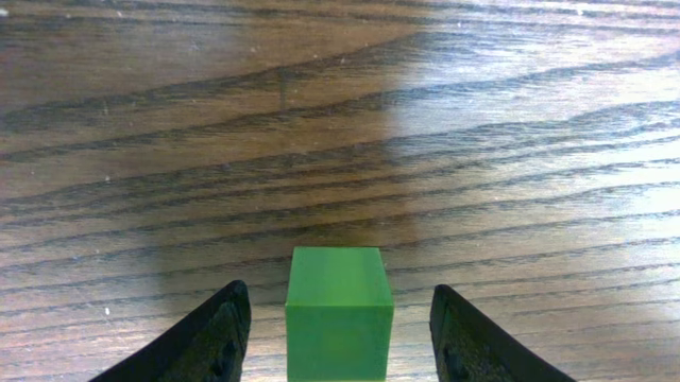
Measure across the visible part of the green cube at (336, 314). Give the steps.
Actual size: about 2.5 cm
Edge pixels: (286, 314), (392, 314)
Size in the image = 392 - 286 = 106 px
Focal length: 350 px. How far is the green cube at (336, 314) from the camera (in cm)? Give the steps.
Distance = focal length * actual size / size in the image = 350 * 2.5 / 106 = 8.3 cm
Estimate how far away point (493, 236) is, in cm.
10.7
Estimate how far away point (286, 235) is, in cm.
10.3
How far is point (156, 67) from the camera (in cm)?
8.5
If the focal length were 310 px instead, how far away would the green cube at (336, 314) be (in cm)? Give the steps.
Distance = focal length * actual size / size in the image = 310 * 2.5 / 106 = 7.3 cm
